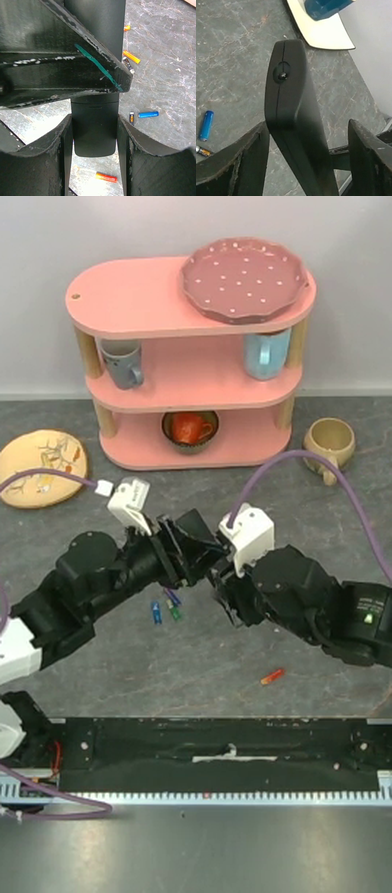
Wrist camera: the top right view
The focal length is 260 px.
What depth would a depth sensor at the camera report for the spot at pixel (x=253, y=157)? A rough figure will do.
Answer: 11 cm
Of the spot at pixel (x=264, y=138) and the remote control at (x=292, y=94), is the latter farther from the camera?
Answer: No
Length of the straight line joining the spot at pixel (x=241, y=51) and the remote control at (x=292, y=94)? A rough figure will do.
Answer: 39 cm
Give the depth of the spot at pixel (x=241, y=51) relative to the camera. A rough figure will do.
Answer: 45 cm
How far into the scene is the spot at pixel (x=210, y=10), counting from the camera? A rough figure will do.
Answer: 44 cm
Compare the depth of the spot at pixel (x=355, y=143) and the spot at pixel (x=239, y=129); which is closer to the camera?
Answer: The spot at pixel (x=355, y=143)
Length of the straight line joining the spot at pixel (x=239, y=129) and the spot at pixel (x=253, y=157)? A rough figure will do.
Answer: 30 cm
